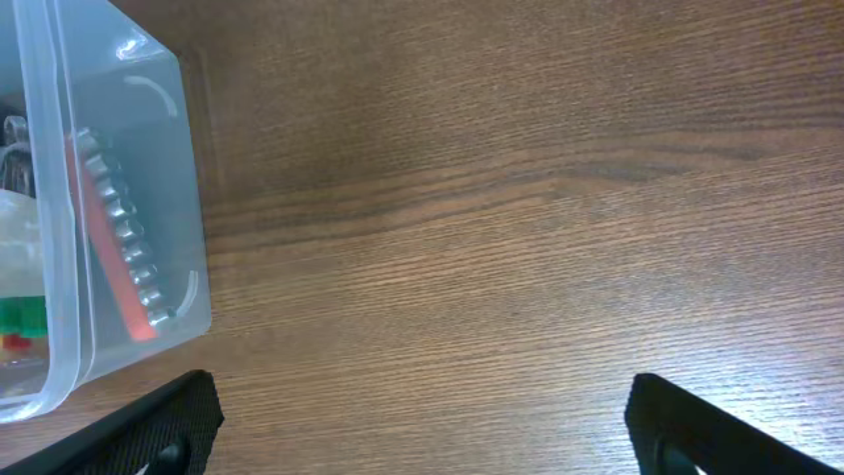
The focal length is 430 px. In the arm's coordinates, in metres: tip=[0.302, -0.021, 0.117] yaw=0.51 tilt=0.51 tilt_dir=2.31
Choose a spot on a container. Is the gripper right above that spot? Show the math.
Container: at (89, 71)
Spot straight below the gripper: (448, 320)
Gap right in the image ≈ -0.213 m
Gap up in the image ≈ 0.140 m
Image right, in the arm's axes = (cos(yaw), sin(yaw)) = (cos(0.51), sin(0.51)) = (0.873, 0.488)
Image up, in the arm's axes = (-sin(yaw), cos(yaw)) = (-0.488, 0.873)
Move = gap right × image right + gap up × image up = -0.213 × (0.873, 0.488) + 0.140 × (-0.488, 0.873) = (-0.254, 0.018) m
Target = tip + move = (0.302, -0.021) + (-0.254, 0.018) = (0.048, -0.003) m
Length of the move = √((-0.254)² + 0.018²) = 0.255 m
Lined up (within 0.02 m)? 0.255 ≥ 0.02, so no
